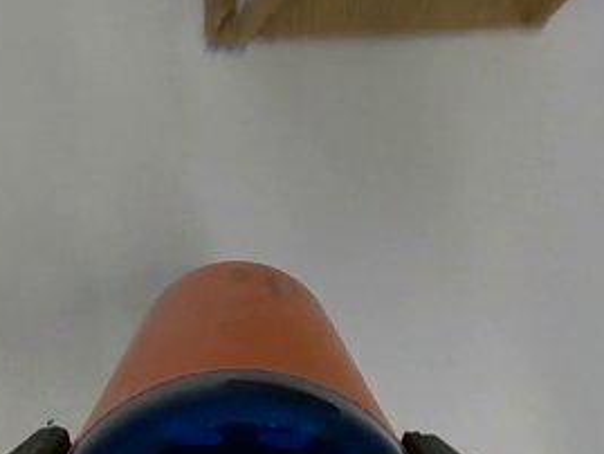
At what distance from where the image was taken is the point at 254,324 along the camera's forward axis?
15.2 cm

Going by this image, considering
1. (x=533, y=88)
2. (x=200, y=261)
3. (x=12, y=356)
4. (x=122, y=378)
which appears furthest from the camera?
(x=533, y=88)

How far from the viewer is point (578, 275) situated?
0.363 m

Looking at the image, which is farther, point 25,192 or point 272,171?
point 272,171

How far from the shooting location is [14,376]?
304 mm

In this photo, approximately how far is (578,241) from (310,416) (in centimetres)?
28.0

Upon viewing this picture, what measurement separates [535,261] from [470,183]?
4.2 cm

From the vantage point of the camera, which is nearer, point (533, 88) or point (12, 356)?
point (12, 356)

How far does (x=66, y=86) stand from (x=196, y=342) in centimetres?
20.5

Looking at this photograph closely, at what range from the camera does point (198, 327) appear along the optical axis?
156mm

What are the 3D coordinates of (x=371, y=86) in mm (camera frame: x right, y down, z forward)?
(26, -53, 351)

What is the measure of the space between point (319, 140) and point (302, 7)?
1.94 inches

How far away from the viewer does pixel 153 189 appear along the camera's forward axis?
32.5 centimetres

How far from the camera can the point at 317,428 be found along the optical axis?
10.8cm

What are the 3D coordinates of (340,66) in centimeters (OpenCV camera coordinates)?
(1.4, -6.0, 34.8)

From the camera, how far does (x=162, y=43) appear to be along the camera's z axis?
0.333 metres

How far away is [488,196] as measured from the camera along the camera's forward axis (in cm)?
35.7

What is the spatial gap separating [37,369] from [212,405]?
0.713 feet

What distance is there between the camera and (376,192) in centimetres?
34.6

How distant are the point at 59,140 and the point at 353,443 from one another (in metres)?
0.238

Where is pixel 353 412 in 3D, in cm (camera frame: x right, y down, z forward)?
(0.7, 2.4, 11.3)

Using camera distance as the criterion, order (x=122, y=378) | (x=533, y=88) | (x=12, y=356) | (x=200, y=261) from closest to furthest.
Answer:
(x=122, y=378), (x=12, y=356), (x=200, y=261), (x=533, y=88)

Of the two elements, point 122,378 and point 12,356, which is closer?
point 122,378
